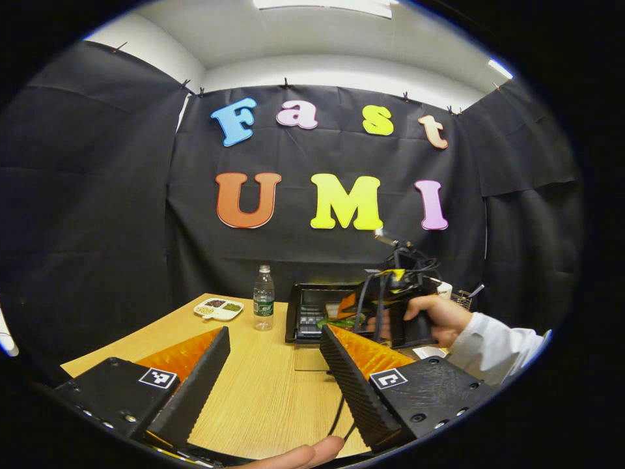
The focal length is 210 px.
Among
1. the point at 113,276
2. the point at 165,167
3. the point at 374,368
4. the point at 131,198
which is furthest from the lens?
the point at 165,167

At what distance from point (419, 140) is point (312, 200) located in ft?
2.43

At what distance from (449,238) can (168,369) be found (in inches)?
44.93

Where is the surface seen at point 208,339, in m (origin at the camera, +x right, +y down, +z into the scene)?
(-0.065, 0.078, 0.106)

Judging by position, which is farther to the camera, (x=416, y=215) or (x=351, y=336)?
(x=416, y=215)

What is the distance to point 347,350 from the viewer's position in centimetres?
10.5

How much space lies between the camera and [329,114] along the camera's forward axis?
3.147 ft

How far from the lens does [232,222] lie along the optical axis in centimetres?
87.1

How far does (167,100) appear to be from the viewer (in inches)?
25.82

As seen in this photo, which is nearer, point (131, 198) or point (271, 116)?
point (131, 198)

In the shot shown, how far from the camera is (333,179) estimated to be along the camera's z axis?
93.9 centimetres

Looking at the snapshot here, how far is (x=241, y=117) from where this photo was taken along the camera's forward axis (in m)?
0.90

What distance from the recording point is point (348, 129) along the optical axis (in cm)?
96.4

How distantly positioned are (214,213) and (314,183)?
48.1cm

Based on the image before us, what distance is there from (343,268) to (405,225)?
37.3 cm

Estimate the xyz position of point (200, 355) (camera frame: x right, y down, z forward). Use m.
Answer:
(-0.058, 0.076, 0.083)

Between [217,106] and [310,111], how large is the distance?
536 mm

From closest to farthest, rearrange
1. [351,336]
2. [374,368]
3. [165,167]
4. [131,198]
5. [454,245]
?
[374,368] < [351,336] < [131,198] < [165,167] < [454,245]

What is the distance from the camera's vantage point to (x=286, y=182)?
914 millimetres

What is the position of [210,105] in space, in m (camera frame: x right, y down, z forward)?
(-0.544, -0.863, 0.875)

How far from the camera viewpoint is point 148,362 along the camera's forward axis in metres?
0.06

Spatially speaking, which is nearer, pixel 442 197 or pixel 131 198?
pixel 131 198

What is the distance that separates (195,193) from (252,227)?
33.0cm
